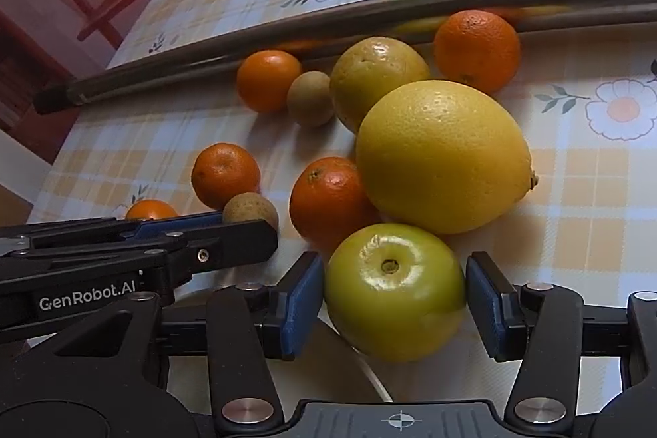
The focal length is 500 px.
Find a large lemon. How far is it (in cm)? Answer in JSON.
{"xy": [442, 156], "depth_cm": 15.8}
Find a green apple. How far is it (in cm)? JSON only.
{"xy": [393, 282], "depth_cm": 13.0}
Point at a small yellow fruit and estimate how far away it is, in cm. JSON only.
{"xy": [245, 207], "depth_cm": 22.2}
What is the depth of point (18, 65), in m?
0.73
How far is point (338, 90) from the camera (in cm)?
21.3
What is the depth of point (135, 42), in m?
0.48
